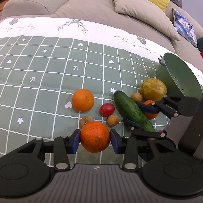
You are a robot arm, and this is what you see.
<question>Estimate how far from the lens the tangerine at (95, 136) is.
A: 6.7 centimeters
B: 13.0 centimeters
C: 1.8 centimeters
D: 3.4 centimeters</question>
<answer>B: 13.0 centimeters</answer>
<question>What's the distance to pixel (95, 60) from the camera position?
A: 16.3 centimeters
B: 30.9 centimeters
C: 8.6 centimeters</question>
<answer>B: 30.9 centimeters</answer>
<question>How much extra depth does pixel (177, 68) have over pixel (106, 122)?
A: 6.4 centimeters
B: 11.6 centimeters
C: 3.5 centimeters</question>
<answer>B: 11.6 centimeters</answer>
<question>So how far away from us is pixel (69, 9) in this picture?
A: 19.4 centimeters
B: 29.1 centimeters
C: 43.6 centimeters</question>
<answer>C: 43.6 centimeters</answer>
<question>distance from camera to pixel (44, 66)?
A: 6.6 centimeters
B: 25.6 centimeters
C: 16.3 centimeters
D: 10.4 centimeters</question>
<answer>B: 25.6 centimeters</answer>
